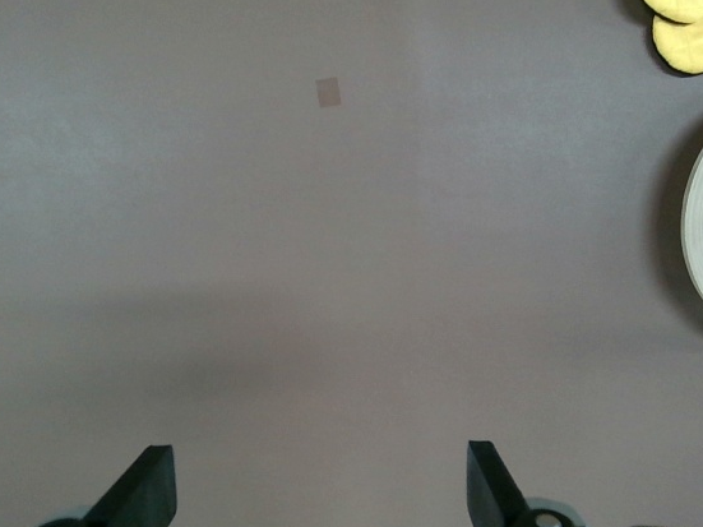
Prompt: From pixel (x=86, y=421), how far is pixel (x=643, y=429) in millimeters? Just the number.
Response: 666

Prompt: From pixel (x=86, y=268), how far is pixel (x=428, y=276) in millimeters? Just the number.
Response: 391

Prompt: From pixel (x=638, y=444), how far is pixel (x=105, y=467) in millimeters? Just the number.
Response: 643

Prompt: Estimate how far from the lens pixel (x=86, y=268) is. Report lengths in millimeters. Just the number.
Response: 566

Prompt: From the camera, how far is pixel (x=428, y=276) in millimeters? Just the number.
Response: 560

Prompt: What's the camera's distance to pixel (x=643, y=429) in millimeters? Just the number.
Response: 580

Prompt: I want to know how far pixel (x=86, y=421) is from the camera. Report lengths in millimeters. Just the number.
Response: 590

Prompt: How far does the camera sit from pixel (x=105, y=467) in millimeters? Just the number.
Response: 597

